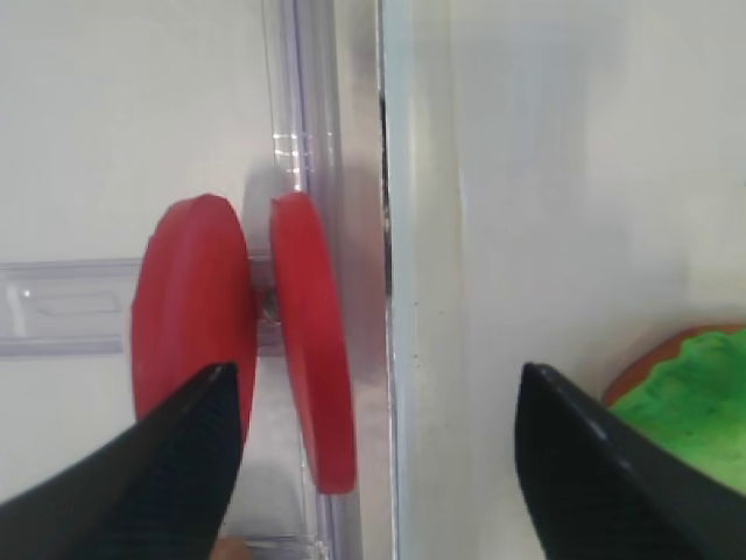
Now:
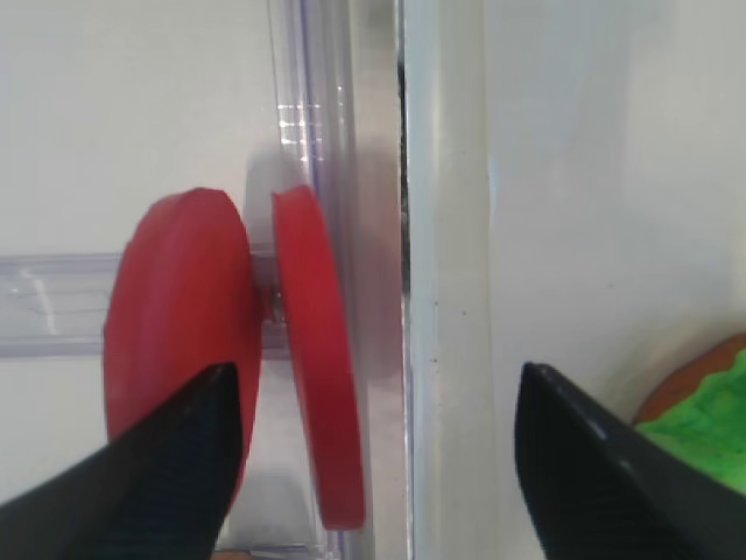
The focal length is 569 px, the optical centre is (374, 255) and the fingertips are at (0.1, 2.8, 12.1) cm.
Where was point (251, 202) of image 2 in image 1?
[247, 212]
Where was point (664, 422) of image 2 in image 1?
[618, 408]
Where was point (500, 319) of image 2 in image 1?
[475, 317]
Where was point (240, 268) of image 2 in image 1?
[240, 272]
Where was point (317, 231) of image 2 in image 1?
[314, 232]
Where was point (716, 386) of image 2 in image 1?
[663, 373]
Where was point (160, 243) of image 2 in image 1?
[176, 243]
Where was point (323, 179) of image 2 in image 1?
[314, 188]
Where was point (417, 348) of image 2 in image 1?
[399, 344]
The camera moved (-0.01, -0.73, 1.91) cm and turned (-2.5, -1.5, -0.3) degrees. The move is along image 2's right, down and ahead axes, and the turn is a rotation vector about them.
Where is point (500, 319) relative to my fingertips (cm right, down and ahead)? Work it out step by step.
Match in image 1: (475, 317)
Lens distortion: small
With the camera's turn undone = (475, 317) rotated by (2.5, 1.5, 0.3) degrees = (490, 293)
Disparity in y = 293 - 319 = -26 px
Pixels from centre = 293 - 255 = 38 px
Depth = (focal length * move down - pixels from centre * move ahead) / disparity = (569 * (-0.73) - 38 * 1.91) / (-26) = (-415.37 - 72.58) / (-26) = -487.95 / (-26) = 18.8 cm
Right of the camera = (x - centre x) * depth / focal length = (500 - 374) * 18.8 / 569 = 4.2 cm
Down from the camera = (y - centre y) * depth / focal length = (319 - 255) * 18.8 / 569 = 2.1 cm
From the fingertips = (right, down, depth) - fingertips = (4.2, 2.1, 18.8) - (0.1, 2.8, 12.1) = (4.1, -0.7, 6.7) cm
Between the fingers? no
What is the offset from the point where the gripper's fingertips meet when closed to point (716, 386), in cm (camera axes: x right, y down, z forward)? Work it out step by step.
Match in image 1: (663, 373)
Lens distortion: small
With the camera's turn undone = (663, 373) rotated by (2.5, 1.5, 0.3) degrees = (679, 350)
Disparity in x = 679 - 716 = -37 px
Pixels from centre = 679 - 374 = 305 px
Depth = (focal length * move right - pixels from centre * move ahead) / disparity = (569 * (-0.01) - 305 * 1.91) / (-37) = (-5.69 - 582.55) / (-37) = -588.24 / (-37) = 15.9 cm
Right of the camera ~ 9.4 cm
Down from the camera ~ 3.6 cm
From the fingertips = (right, down, depth) - fingertips = (9.4, 3.6, 15.9) - (0.1, 2.8, 12.1) = (9.3, 0.8, 3.8) cm
Between the fingers? no
